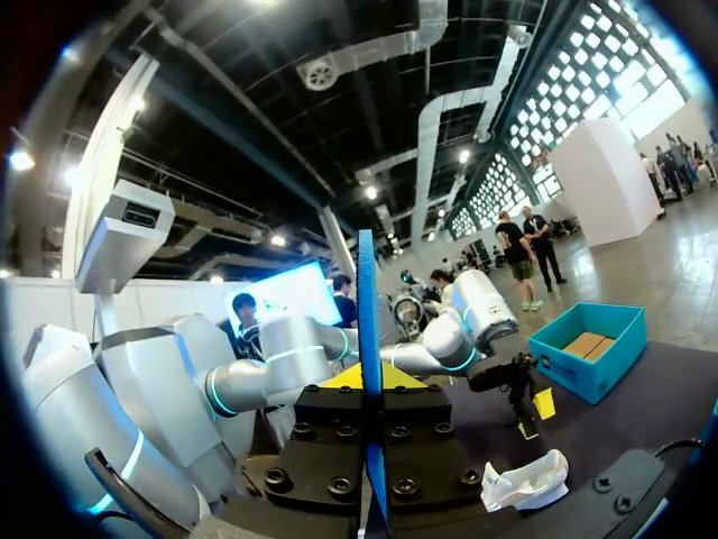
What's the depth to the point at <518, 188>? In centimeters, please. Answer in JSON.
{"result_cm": 614}
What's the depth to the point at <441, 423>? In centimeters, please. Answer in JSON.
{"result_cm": 7}
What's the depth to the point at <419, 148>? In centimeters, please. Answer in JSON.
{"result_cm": 569}
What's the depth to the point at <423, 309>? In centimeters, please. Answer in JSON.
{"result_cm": 342}
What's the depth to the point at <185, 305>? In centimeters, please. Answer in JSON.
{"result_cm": 235}
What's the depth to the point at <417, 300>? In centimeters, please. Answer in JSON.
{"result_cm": 344}
